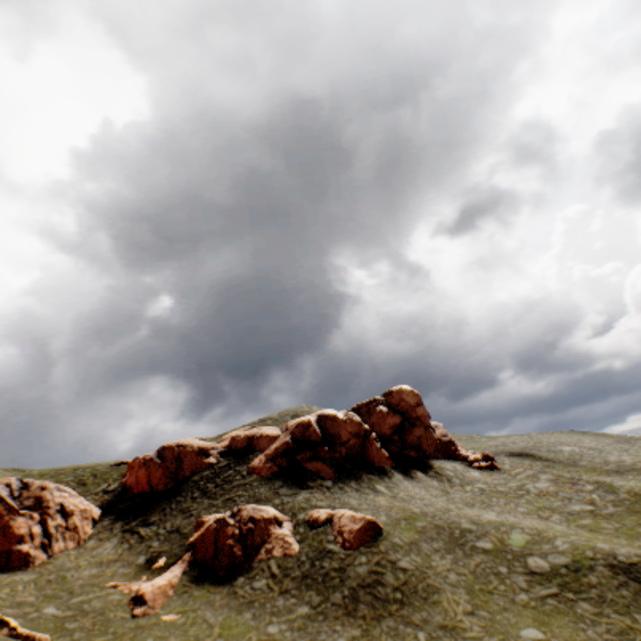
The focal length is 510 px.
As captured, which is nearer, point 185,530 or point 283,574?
point 283,574

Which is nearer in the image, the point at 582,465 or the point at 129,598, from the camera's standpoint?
the point at 129,598

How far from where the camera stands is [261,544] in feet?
107

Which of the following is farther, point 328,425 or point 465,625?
point 328,425

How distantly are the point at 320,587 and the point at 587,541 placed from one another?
55.1 feet

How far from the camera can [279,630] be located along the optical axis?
25.9 metres

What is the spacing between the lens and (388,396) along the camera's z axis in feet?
173

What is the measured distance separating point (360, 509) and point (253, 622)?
1066 centimetres

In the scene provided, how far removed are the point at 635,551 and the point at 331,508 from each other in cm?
1897

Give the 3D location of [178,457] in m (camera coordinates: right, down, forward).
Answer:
(-11.85, 11.91, 44.97)

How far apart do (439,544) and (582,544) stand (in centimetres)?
884

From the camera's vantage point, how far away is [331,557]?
30458 mm

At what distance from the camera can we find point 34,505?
37.7m

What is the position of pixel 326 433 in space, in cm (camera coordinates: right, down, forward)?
(75, 981, 4358)

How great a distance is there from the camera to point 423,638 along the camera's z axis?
942 inches

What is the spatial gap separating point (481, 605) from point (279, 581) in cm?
1118

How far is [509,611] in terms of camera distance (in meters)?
25.6

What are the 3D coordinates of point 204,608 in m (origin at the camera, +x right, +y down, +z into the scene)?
(-6.08, 15.63, 28.44)

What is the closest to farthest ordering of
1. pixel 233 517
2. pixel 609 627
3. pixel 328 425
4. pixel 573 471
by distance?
pixel 609 627 < pixel 233 517 < pixel 328 425 < pixel 573 471

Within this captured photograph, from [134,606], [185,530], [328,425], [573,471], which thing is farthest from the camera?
[573,471]

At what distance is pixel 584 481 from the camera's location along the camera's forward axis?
44250mm

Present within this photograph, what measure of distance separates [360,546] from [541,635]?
1066cm

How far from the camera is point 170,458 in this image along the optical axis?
44805mm
